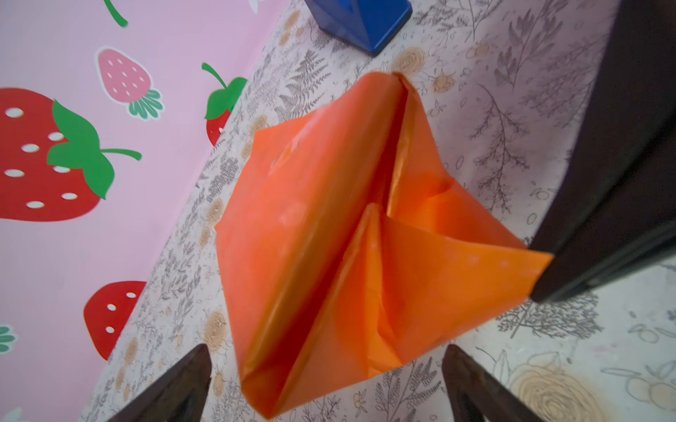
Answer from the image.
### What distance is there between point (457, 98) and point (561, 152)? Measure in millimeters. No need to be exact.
Close to 87 mm.

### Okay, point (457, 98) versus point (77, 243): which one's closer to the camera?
Point (457, 98) sits closer.

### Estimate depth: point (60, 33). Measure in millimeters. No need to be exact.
325 mm, roughly.

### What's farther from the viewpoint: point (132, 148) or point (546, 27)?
Point (132, 148) sits farther back.

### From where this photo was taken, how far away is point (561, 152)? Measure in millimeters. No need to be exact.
It's 154 mm away.

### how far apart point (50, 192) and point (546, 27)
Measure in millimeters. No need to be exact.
Close to 621 mm.

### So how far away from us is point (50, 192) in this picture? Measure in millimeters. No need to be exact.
The camera is 356 mm from point (50, 192).

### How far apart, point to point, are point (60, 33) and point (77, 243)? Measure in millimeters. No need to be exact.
288 mm

